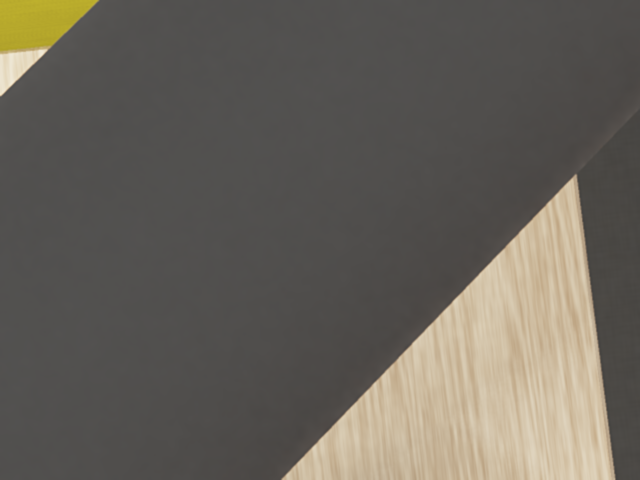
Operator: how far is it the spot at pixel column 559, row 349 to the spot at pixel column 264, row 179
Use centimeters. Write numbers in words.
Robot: Seventy-three centimetres
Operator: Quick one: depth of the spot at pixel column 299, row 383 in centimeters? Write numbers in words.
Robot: Twenty-nine centimetres
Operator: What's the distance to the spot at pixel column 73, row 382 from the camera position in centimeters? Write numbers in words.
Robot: Twenty-seven centimetres
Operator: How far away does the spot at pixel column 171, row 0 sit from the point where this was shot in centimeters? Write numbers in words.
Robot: Twenty-nine centimetres
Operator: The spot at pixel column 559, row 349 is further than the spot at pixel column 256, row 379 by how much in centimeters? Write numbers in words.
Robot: Seventy-one centimetres
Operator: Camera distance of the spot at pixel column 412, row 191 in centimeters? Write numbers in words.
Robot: Twenty-eight centimetres
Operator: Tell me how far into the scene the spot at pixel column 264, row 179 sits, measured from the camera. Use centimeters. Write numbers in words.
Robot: Twenty-eight centimetres
